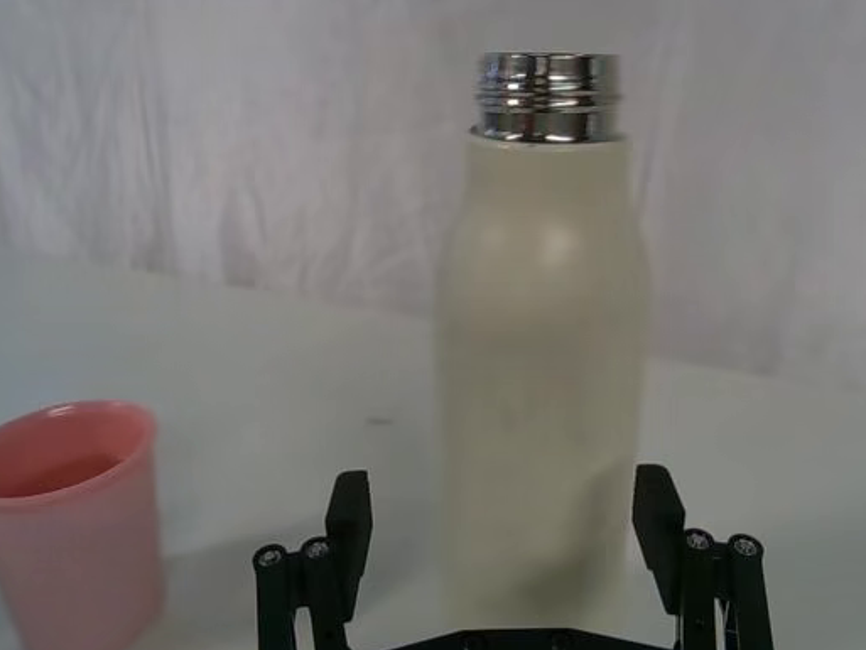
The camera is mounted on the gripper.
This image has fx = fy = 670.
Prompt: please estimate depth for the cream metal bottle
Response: 17.5 cm

